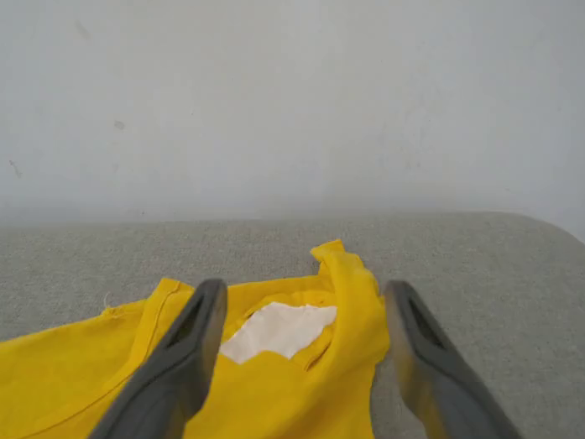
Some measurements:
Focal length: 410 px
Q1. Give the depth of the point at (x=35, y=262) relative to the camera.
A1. 319 millimeters

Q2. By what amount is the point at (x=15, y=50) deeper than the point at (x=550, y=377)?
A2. 137 millimeters

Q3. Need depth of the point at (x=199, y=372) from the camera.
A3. 82 millimeters

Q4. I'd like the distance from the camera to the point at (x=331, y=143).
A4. 438 millimeters

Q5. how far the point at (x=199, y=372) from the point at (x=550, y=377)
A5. 243 millimeters

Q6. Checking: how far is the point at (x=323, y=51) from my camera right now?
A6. 381 millimeters

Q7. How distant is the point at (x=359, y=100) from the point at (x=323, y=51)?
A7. 59 millimeters

